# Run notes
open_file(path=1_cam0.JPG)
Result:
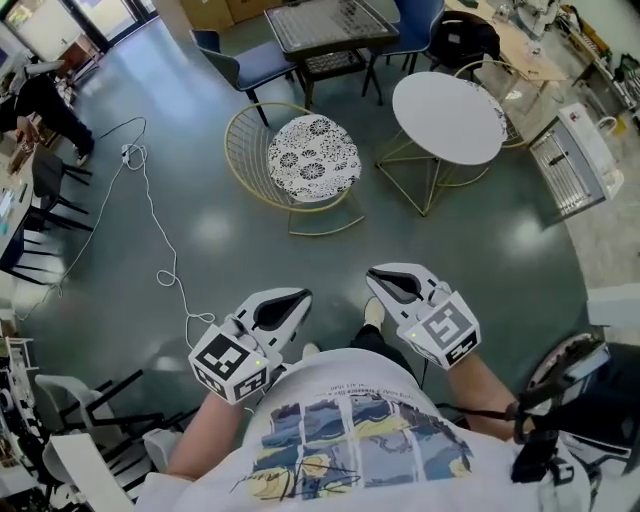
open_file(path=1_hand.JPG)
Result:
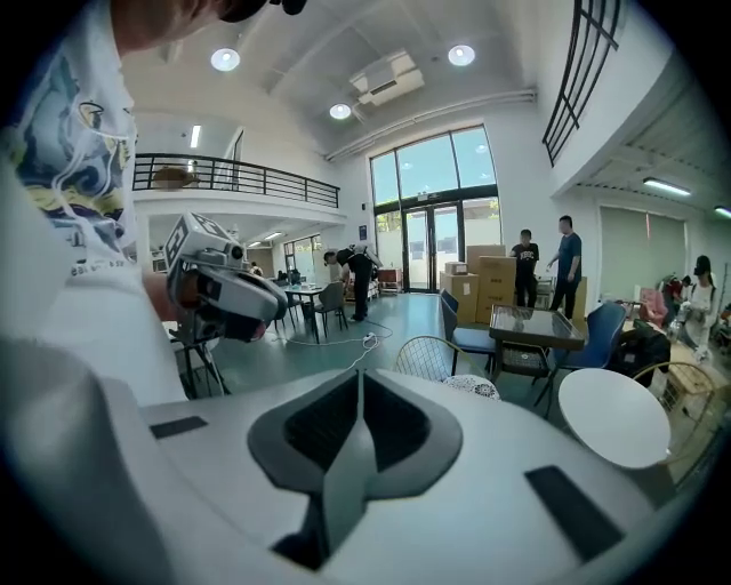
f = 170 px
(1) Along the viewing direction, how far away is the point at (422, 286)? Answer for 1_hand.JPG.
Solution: About 5.1 m from the camera.
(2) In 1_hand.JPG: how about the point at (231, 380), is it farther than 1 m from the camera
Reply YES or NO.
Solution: YES
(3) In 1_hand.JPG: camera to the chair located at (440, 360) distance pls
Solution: About 1.8 m.
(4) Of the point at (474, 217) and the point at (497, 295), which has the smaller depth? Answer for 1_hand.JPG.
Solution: Going with the point at (497, 295).
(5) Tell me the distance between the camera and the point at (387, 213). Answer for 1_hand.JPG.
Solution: I'd estimate 5.2 m.
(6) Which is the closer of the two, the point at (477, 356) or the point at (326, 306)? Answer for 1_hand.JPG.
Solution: Should be the point at (477, 356).
